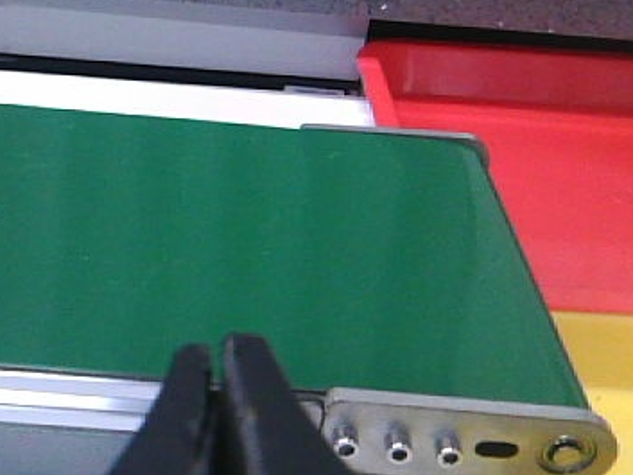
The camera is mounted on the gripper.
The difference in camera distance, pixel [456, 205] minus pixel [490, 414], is 0.086 metres.
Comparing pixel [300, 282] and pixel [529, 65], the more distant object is pixel [529, 65].
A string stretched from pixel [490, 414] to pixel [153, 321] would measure 0.097 metres.
